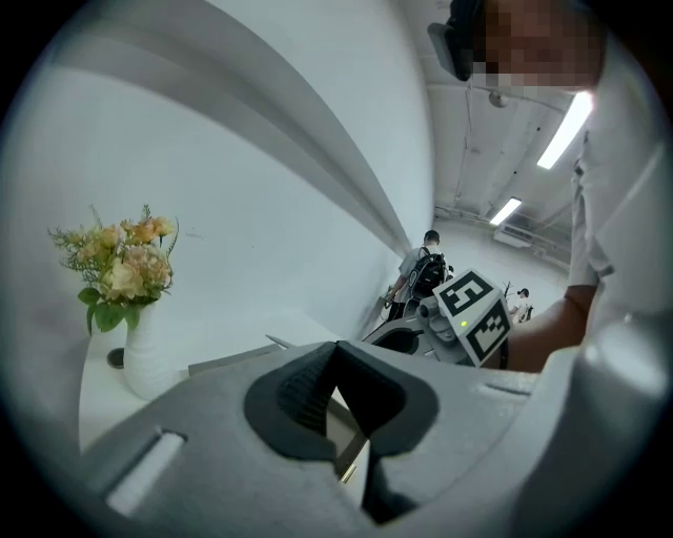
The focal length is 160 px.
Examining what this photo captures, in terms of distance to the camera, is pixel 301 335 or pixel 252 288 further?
pixel 301 335

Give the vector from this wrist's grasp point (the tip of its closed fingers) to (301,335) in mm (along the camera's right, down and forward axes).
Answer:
(-146, 220, 480)

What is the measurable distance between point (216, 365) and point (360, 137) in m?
0.78

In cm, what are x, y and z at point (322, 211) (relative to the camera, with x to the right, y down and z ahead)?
(-6.2, -24.3, 67.9)

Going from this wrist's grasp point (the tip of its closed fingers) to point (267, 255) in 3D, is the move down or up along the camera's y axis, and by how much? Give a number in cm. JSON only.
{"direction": "up", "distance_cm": 9.1}

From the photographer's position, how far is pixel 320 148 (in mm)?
541

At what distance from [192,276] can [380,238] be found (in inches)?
50.88

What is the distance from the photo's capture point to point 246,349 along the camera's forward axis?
0.41 m

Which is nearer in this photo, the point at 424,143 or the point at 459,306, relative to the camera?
the point at 459,306

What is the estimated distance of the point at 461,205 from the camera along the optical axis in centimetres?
307.2

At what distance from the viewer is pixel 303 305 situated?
2.533 ft

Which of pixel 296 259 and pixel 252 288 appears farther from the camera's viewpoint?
pixel 296 259

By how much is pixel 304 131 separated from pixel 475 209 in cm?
432.9

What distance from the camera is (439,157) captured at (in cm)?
198.9

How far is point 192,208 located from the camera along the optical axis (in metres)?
0.30

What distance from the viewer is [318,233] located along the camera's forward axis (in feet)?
2.31

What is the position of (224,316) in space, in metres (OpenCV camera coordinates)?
(-0.368, 0.166, 0.448)

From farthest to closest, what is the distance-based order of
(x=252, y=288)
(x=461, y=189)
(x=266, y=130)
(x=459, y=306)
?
(x=461, y=189)
(x=252, y=288)
(x=266, y=130)
(x=459, y=306)

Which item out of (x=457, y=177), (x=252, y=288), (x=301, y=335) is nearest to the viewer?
(x=252, y=288)

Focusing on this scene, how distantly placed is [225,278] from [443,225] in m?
4.85

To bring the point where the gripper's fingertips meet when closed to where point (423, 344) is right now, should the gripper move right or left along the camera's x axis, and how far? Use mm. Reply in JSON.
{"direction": "right", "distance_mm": 98}

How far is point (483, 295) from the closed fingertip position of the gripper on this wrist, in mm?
146

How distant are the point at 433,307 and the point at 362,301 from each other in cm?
132.4

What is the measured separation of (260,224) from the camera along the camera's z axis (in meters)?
0.47

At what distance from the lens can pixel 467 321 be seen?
0.424ft

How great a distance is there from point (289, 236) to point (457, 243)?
455.2cm

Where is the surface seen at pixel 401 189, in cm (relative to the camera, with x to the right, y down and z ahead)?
(43.8, -52.3, 97.1)
